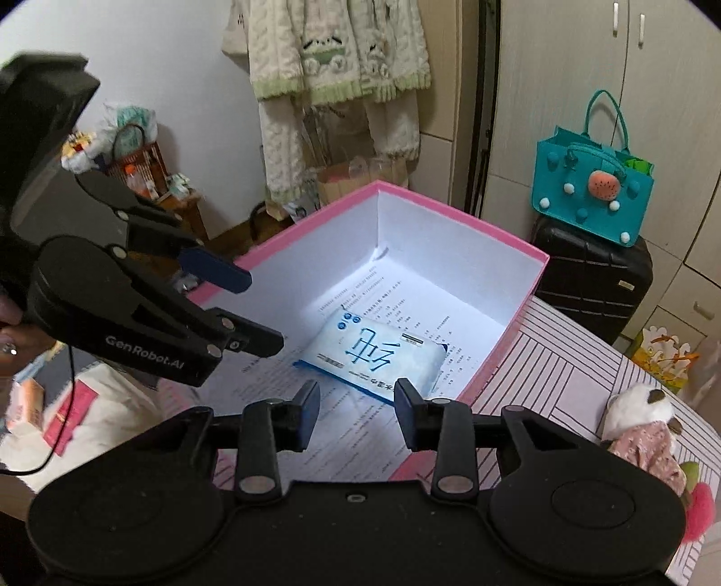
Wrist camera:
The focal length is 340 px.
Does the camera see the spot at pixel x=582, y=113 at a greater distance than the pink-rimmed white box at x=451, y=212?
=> Yes.
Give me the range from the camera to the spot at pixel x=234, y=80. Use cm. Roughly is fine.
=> About 106 cm from the camera.
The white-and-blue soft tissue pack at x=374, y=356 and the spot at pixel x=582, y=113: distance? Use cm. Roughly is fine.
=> About 84 cm, straight-line.
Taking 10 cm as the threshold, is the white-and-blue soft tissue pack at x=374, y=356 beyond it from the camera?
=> Yes.
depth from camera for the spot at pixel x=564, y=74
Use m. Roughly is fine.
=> 0.56 m from the camera.
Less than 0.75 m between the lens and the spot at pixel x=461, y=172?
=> No.
